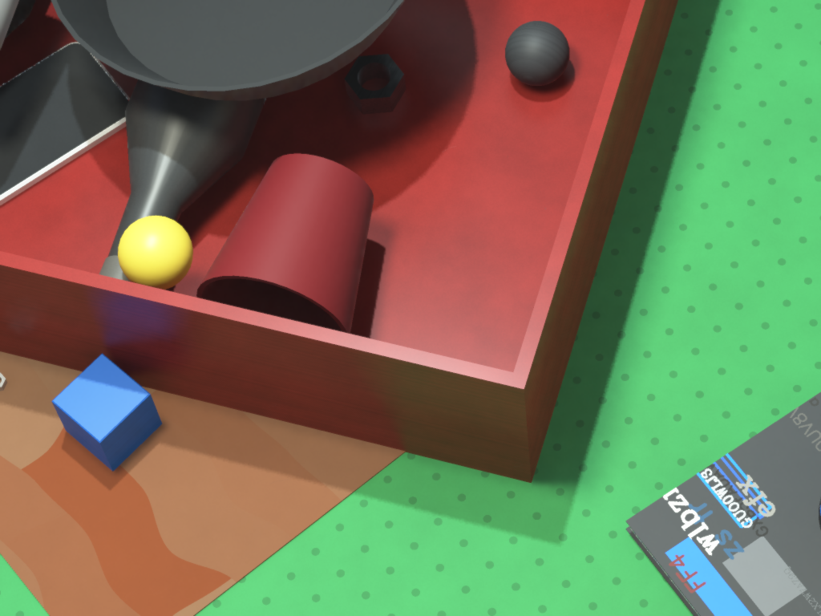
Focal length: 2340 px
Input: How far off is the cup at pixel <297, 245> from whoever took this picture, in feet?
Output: Approximately 4.3 feet
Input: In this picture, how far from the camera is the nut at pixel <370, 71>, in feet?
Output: Approximately 4.8 feet
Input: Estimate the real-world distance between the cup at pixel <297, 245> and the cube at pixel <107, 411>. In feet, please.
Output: Approximately 0.5 feet
